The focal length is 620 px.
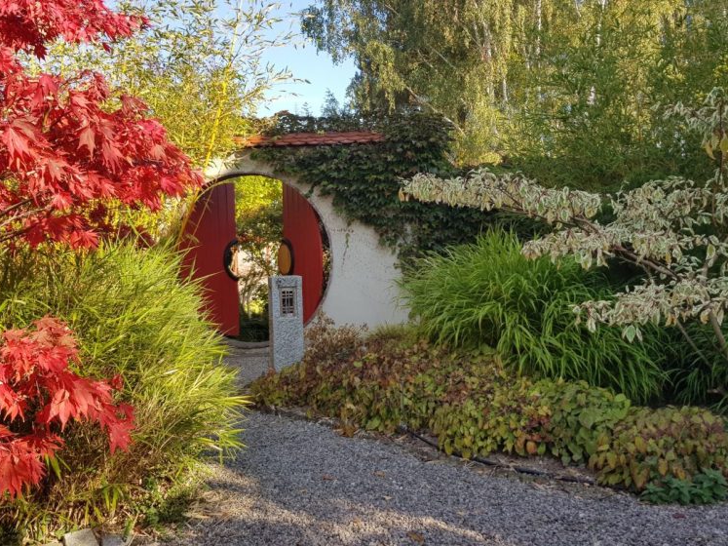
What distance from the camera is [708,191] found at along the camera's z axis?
3724 millimetres

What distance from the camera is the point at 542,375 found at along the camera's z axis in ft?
13.6

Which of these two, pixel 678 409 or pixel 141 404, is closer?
pixel 141 404

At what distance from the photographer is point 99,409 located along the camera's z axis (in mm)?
1949

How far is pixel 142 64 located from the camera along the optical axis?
5.69 meters

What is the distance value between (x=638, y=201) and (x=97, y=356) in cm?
323

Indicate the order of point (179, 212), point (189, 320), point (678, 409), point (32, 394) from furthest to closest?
point (179, 212) > point (678, 409) > point (189, 320) > point (32, 394)

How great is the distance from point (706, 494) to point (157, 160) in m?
2.85

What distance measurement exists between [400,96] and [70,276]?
1312cm

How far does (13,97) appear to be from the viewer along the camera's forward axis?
2101 mm

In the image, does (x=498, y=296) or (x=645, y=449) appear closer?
(x=645, y=449)

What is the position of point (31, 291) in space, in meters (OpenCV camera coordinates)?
(-1.49, 0.08, 2.74)

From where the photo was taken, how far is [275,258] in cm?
904

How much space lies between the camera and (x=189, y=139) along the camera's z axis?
5.91 meters

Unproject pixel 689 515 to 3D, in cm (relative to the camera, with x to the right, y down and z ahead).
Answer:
(145, 108, 274)

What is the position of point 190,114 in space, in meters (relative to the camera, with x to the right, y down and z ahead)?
(-1.64, -1.50, 5.80)

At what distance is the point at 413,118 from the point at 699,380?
393 centimetres

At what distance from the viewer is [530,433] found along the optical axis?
3519 mm

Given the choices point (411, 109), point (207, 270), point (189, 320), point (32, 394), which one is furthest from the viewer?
point (411, 109)

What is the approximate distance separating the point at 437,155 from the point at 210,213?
281 centimetres

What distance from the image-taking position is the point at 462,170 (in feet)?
22.5

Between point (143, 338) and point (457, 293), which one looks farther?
point (457, 293)

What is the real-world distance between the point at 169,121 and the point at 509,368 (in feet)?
12.3
